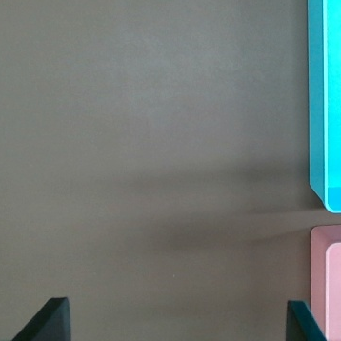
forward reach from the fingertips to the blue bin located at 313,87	36.0 cm
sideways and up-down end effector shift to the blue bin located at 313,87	right 16.2 cm, up 14.0 cm
